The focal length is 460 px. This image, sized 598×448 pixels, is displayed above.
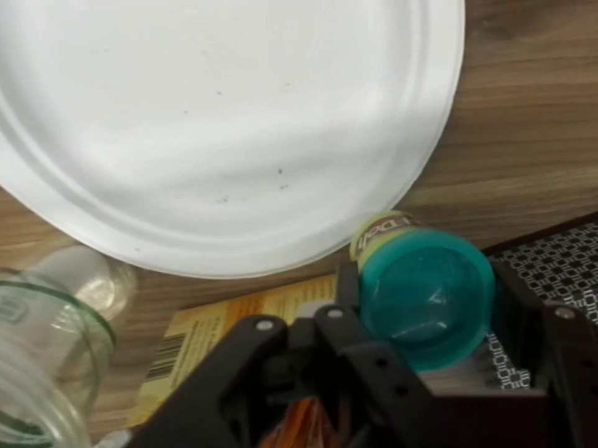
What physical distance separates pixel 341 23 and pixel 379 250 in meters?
0.110

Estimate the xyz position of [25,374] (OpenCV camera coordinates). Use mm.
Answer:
(-87, 49, 156)

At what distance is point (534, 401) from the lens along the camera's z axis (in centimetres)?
9.0

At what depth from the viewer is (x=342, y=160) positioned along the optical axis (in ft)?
0.734

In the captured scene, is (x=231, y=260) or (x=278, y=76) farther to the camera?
(x=231, y=260)

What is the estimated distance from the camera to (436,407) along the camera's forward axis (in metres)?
0.080

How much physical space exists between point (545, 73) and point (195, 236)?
0.187 meters

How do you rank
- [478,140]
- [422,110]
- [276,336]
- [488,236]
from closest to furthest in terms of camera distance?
[276,336] < [422,110] < [478,140] < [488,236]

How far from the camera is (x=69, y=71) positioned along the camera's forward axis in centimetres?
21.4

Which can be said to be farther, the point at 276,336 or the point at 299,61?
the point at 299,61

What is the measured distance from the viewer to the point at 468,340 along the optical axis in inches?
5.80

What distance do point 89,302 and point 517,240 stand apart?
0.212 meters

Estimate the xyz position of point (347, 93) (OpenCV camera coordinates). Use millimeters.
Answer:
(23, -61, 212)

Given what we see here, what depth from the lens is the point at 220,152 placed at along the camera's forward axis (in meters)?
0.227

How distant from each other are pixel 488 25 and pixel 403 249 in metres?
0.122

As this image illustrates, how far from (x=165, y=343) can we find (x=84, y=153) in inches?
3.96

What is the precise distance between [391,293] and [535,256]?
0.106m

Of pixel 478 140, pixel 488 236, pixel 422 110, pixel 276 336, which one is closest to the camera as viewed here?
pixel 276 336

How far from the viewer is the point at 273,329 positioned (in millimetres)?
116

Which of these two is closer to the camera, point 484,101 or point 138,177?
point 484,101

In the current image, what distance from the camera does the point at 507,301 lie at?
0.464 feet

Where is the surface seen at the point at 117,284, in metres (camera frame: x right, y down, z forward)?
(-0.090, 0.030, 0.236)

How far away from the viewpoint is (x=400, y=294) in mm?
148
